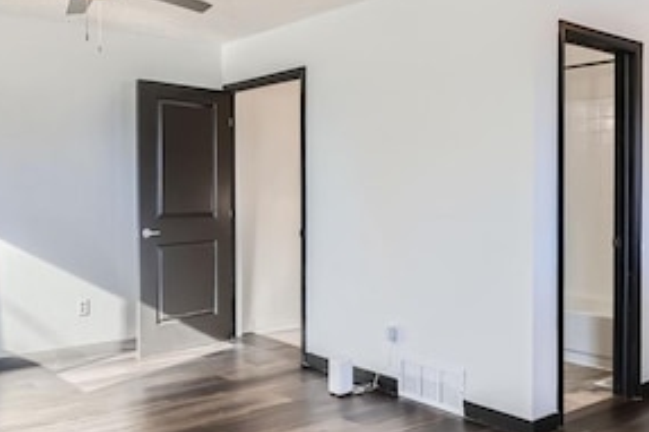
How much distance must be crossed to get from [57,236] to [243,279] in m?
1.74

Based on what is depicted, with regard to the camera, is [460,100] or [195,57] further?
[195,57]

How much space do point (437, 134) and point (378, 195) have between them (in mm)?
590

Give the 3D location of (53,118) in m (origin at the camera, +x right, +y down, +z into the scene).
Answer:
(-2.01, -0.72, 4.79)

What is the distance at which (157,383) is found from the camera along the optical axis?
4398 mm

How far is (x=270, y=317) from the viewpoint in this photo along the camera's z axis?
6.15 metres

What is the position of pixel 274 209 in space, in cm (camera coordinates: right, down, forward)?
(-48, -7, 617)

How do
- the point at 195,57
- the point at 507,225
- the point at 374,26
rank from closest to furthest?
1. the point at 507,225
2. the point at 374,26
3. the point at 195,57

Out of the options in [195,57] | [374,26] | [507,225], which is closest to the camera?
[507,225]

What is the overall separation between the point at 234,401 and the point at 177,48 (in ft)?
9.64

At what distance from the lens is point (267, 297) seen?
614cm

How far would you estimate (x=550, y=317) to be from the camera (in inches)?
146

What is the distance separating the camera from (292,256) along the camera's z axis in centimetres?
629

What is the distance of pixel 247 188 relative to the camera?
237 inches

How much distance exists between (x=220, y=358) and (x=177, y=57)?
96.5 inches

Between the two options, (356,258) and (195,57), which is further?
(195,57)

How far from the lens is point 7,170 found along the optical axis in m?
4.57

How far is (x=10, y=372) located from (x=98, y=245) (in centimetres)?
110

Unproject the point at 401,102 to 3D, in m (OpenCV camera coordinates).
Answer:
(0.44, -0.69, 4.22)

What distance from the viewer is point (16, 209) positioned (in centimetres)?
461

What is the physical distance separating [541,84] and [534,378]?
1.48 metres

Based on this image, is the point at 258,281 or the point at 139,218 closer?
the point at 139,218

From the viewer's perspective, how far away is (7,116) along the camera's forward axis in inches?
180
